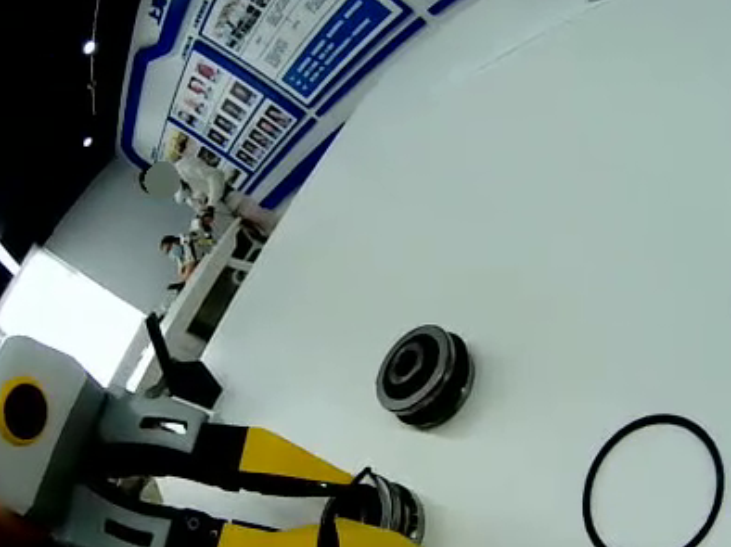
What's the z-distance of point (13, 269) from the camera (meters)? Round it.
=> 2.81 meters
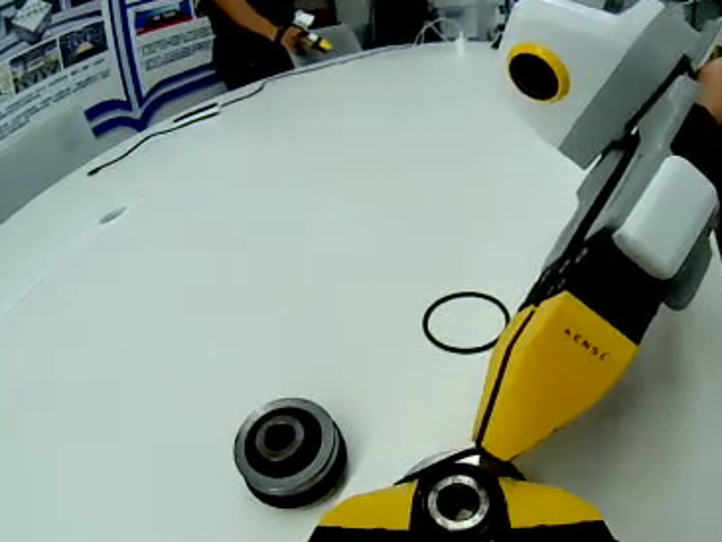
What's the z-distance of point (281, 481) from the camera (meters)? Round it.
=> 0.13 meters
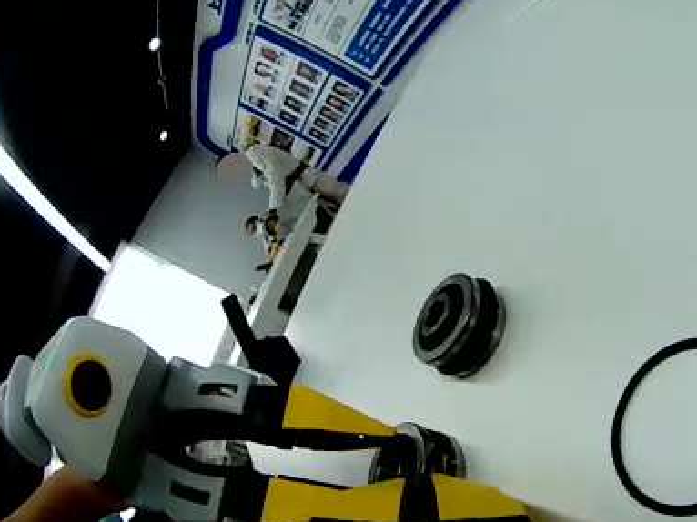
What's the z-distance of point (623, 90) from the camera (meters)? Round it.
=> 0.13 meters
